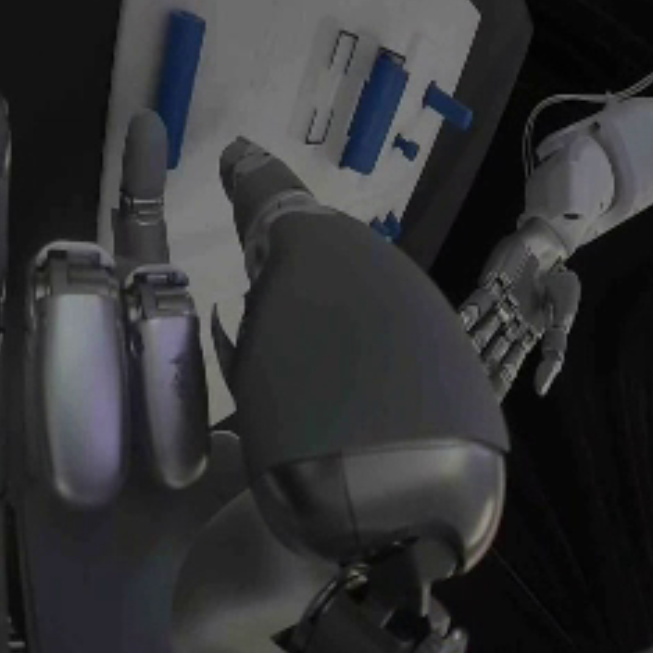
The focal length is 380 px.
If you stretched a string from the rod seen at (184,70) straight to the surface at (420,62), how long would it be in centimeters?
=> ~23.0 cm
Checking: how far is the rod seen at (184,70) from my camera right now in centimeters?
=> Maybe 11.1 cm.
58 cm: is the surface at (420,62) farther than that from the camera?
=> nope
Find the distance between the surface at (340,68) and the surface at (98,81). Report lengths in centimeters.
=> It comes to 13.4 cm.
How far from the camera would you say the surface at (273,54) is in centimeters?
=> That's 15.8 cm.
